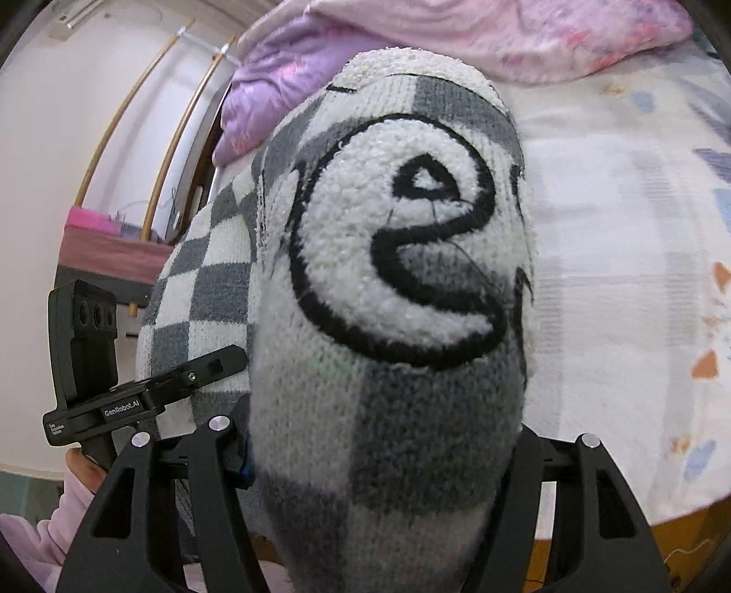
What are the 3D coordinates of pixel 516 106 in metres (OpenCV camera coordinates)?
(0.232, -0.294, 0.323)

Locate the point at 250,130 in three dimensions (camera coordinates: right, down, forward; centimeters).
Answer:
(-33.4, -48.2, 68.3)

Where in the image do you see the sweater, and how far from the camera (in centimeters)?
(411, 250), 6.2 centimeters

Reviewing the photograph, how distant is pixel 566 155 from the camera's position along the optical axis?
0.910ft

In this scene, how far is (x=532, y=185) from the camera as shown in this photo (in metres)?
0.302

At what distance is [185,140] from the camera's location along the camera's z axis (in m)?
1.653

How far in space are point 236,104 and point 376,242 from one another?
38.38 inches

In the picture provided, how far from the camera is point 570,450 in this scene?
0.065 meters

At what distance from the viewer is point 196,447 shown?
0.063 metres

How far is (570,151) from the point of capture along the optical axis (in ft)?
0.901

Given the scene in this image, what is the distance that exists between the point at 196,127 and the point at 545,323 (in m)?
2.537

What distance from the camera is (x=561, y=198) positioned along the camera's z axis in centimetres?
27.9

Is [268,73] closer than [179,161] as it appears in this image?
Yes

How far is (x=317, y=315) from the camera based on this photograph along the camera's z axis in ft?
0.206

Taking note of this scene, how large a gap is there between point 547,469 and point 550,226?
1.023 feet

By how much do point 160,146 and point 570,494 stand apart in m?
2.492

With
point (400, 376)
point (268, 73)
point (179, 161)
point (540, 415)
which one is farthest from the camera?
point (179, 161)

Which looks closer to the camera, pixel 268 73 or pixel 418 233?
pixel 418 233
